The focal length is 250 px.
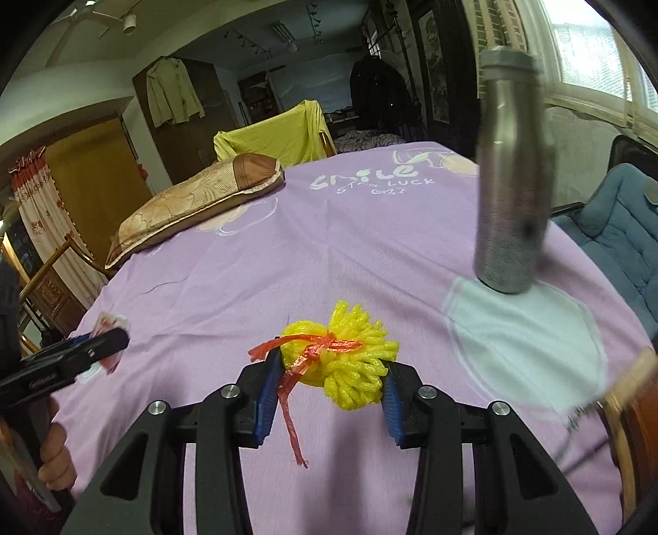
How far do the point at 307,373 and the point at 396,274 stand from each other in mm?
172

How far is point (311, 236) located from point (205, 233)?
306mm

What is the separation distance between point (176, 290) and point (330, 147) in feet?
3.32

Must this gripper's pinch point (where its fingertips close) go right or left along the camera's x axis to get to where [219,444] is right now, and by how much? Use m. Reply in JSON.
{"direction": "left", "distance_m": 0.030}

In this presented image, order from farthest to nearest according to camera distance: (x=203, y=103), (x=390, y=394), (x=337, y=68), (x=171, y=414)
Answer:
(x=337, y=68), (x=203, y=103), (x=390, y=394), (x=171, y=414)

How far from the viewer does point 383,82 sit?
1.73 m

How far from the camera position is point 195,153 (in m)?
1.88

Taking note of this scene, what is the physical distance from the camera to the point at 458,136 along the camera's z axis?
1.29 m

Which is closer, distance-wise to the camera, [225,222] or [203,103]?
[225,222]

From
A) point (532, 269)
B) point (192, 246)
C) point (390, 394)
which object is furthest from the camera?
point (192, 246)

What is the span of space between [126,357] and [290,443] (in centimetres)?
30.7

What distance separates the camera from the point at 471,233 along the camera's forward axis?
0.27m

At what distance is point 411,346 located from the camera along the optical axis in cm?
18.6

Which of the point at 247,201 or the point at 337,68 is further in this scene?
the point at 337,68

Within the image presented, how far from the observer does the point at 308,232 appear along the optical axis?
367 mm

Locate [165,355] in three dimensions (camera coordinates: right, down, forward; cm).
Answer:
(-19.5, 9.0, 24.5)

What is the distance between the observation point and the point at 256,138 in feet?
3.52

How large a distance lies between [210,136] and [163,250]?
2311mm

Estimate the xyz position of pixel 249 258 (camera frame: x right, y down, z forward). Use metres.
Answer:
(-0.115, -0.030, 0.347)

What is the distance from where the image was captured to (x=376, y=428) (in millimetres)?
144

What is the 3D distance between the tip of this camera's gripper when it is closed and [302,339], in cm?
2.4

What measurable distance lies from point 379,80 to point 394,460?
2520 millimetres

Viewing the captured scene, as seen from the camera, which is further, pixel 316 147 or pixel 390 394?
pixel 316 147

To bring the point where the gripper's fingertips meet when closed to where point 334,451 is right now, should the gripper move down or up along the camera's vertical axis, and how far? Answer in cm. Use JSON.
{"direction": "down", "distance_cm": 7.7}

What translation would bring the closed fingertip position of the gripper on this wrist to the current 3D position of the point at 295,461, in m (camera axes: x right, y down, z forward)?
(-0.024, 0.086, 0.008)

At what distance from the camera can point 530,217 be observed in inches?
5.95

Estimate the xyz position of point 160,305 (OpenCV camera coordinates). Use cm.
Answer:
(-27.4, 4.3, 34.0)
